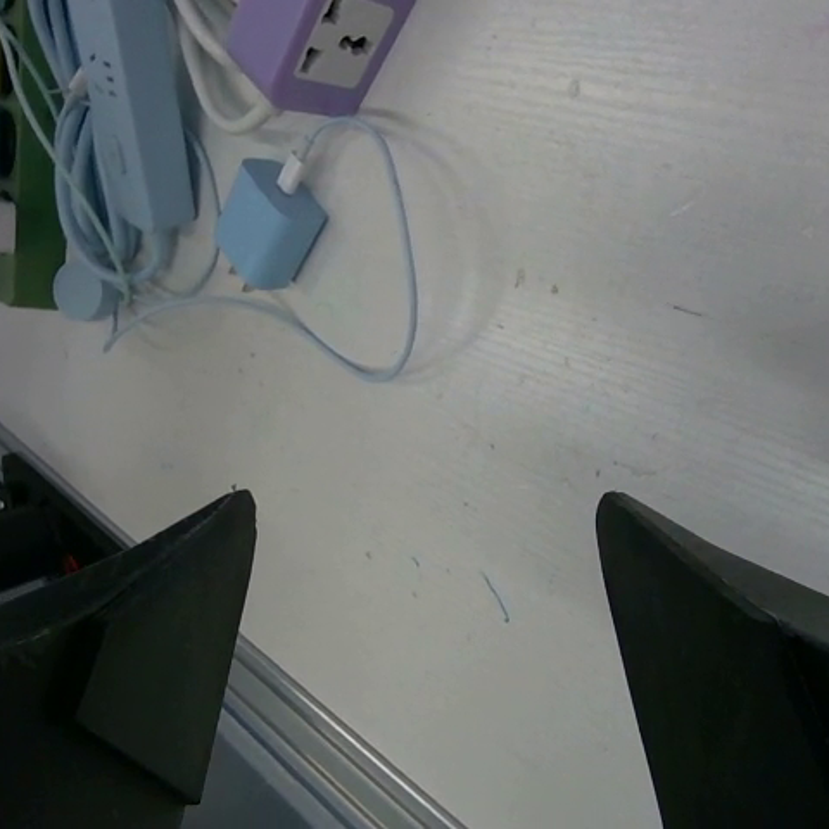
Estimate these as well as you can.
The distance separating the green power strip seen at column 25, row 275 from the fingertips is 36.1 cm.
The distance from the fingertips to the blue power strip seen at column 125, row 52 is 27.5 cm.
